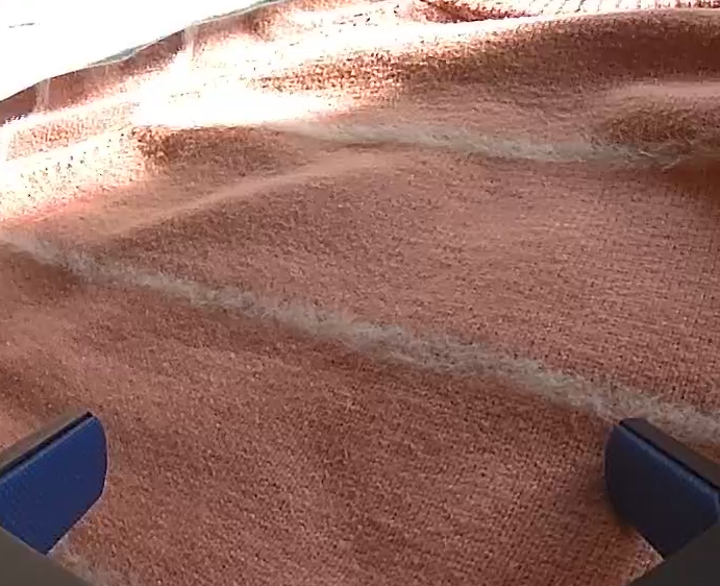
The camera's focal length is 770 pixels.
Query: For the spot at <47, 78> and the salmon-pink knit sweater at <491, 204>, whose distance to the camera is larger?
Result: the spot at <47, 78>
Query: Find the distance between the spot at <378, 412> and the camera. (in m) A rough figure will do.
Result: 0.18 meters
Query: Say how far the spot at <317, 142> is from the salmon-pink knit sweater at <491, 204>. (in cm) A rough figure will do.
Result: 8 centimeters
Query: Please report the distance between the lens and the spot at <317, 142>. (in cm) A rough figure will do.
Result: 28 centimeters
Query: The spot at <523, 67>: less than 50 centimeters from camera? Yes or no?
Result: yes
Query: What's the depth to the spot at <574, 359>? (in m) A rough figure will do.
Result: 0.17 meters
